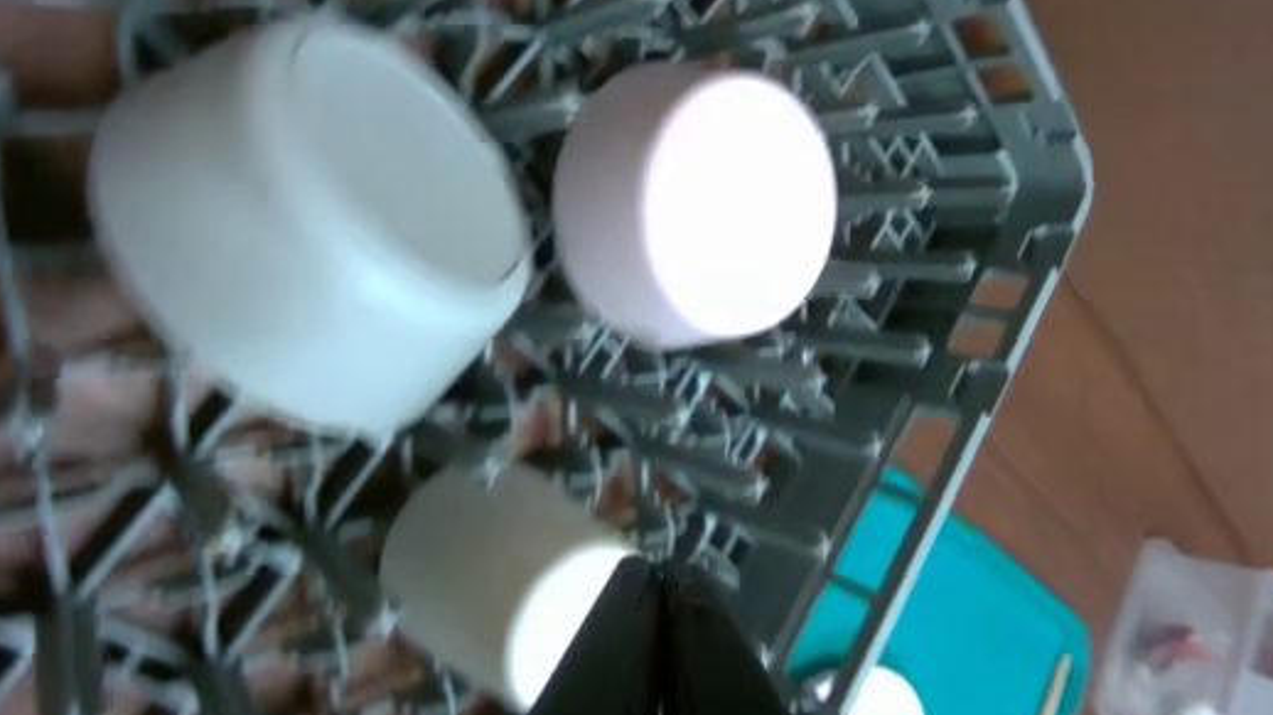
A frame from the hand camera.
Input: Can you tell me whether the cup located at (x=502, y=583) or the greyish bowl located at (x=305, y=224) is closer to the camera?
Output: The greyish bowl.
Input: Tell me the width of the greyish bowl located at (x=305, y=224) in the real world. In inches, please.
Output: 4.0 inches.
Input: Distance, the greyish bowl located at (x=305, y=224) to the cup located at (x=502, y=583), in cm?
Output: 12.6 centimeters.
